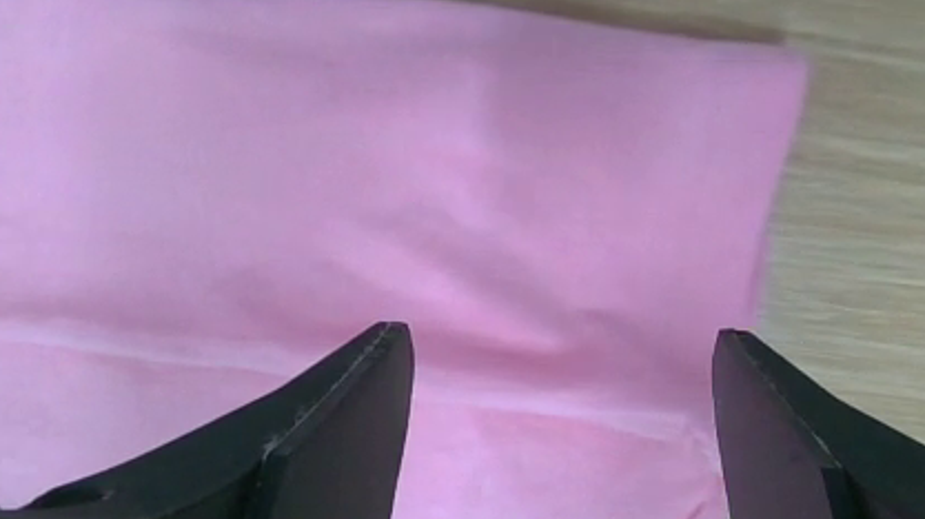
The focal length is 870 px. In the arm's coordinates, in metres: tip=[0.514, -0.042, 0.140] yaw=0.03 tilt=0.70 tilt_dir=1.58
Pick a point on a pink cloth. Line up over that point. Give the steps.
Pink cloth: at (149, 187)
Spot straight below the gripper: (557, 226)
Offset right in the picture: about -0.125 m
Offset up in the picture: about 0.012 m
Picture right, in the arm's axes = (cos(yaw), sin(yaw)) = (cos(0.03), sin(0.03)) = (1.000, 0.030)
Picture up, in the arm's axes = (-sin(yaw), cos(yaw)) = (-0.030, 1.000)
Move = offset right * picture right + offset up * picture up = -0.125 * (1.000, 0.030) + 0.012 * (-0.030, 1.000) = (-0.125, 0.008) m
Goal = tip + move = (0.514, -0.042) + (-0.125, 0.008) = (0.389, -0.034) m
Distance to move = sqrt((-0.125)^2 + 0.008^2) = 0.125 m
Lined up before the move (within 0.02 m)? 0.125 >= 0.02, so no
